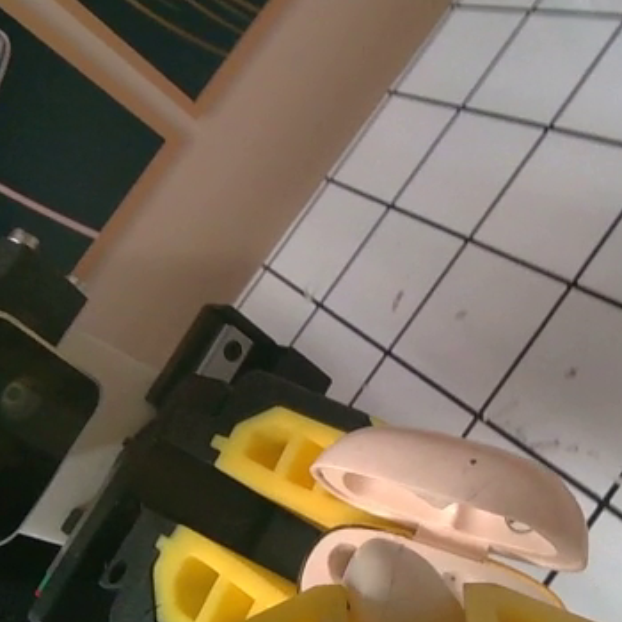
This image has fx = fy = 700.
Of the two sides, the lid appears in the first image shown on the right.
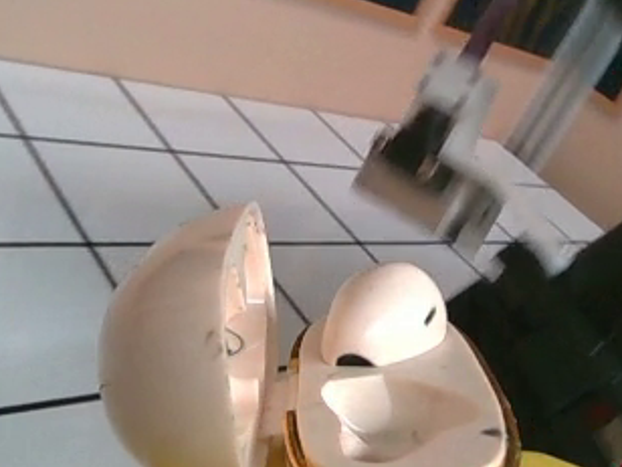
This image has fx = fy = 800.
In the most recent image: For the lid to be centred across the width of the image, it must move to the right.
